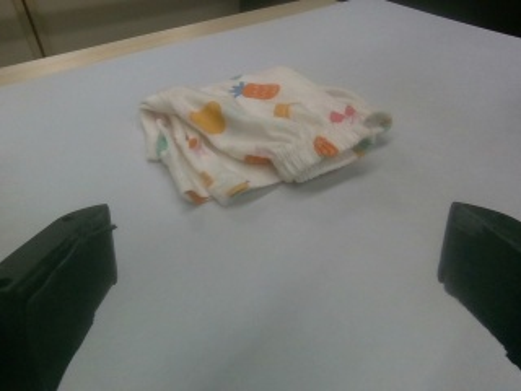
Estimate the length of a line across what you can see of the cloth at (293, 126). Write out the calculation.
Physical size ≈ 17.0 cm
Endpoints: (149, 155), (374, 110)
Size in the image = √((374 - 149)² + (155 - 110)²) = 229 px
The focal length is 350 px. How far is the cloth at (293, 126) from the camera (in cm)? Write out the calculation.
Depth = focal length × physical size / size in the image = 350 × 17.0 / 229 = 26.0 cm
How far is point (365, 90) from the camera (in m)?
0.341
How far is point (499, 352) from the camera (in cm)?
15.9
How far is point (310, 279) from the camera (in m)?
0.186
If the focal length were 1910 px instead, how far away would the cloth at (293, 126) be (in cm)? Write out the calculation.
Depth = focal length × physical size / size in the image = 1910 × 17.0 / 229 = 141.8 cm
